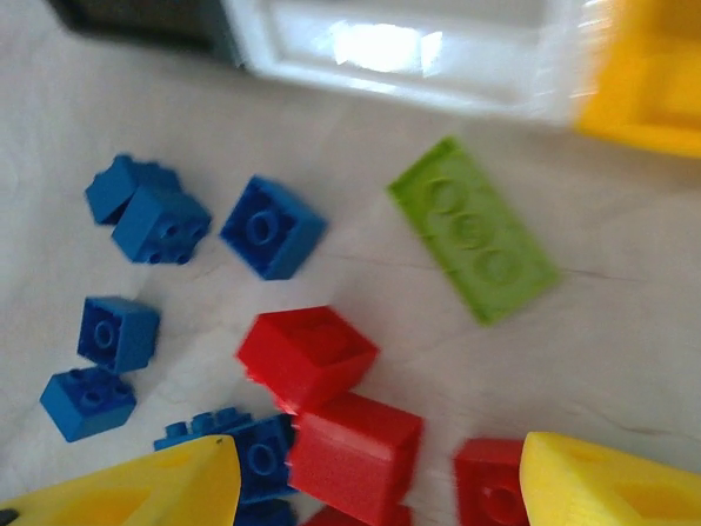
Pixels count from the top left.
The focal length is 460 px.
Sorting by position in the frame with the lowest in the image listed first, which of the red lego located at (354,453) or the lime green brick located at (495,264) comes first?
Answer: The red lego.
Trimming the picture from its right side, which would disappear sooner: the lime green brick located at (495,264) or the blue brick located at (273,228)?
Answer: The lime green brick.
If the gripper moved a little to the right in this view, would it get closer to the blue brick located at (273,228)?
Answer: No.
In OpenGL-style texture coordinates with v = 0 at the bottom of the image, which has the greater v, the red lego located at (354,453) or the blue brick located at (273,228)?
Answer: The blue brick.
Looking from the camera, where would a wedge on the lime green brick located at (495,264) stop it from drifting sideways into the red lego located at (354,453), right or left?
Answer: Left.
